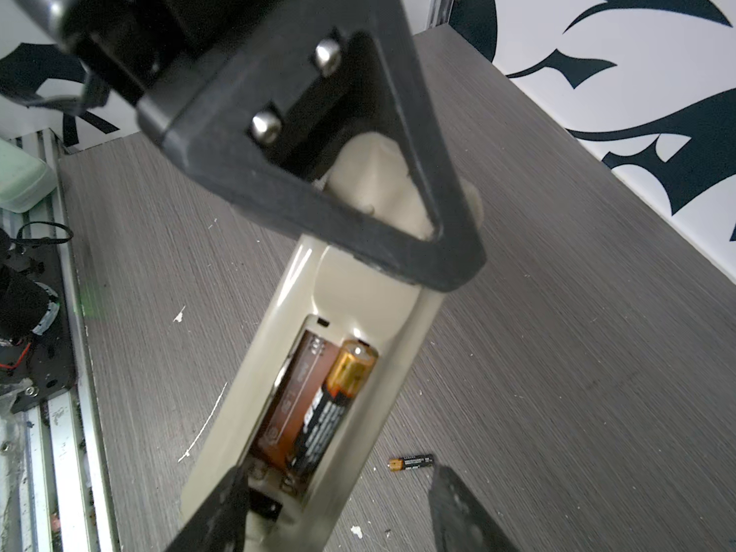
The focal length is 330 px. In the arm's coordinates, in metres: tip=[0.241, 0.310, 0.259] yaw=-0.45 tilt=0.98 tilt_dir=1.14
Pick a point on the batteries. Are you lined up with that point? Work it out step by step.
Batteries: pixel (330, 403)
Going straight down, the gripper lands at: (337, 483)
Gap right in the picture ≈ -0.002 m
Gap up in the picture ≈ 0.018 m
Picture right, in the arm's axes = (cos(yaw), sin(yaw)) = (cos(-0.45), sin(-0.45)) = (0.900, -0.435)
Picture up, in the arm's axes = (-sin(yaw), cos(yaw)) = (0.435, 0.900)
Move = gap right × picture right + gap up × picture up = -0.002 × (0.900, -0.435) + 0.018 × (0.435, 0.900) = (0.006, 0.017) m
New position = tip + move = (0.241, 0.310) + (0.006, 0.017) = (0.247, 0.327) m
Distance to move = √(0.006² + 0.017²) = 0.018 m
Lined up (within 0.02 m)? 0.018 < 0.02, so yes
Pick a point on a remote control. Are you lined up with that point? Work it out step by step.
Remote control: pixel (340, 285)
Going straight down, the gripper lands at: (337, 483)
Gap right in the picture ≈ 0.001 m
Gap up in the picture ≈ 0.046 m
Picture right, in the arm's axes = (cos(yaw), sin(yaw)) = (cos(-0.45), sin(-0.45)) = (0.900, -0.435)
Picture up, in the arm's axes = (-sin(yaw), cos(yaw)) = (0.435, 0.900)
Move = gap right × picture right + gap up × picture up = 0.001 × (0.900, -0.435) + 0.046 × (0.435, 0.900) = (0.021, 0.041) m
New position = tip + move = (0.241, 0.310) + (0.021, 0.041) = (0.262, 0.351) m
Distance to move = √(0.021² + 0.041²) = 0.046 m
Lined up (within 0.02 m)? 0.046 ≥ 0.02, so no
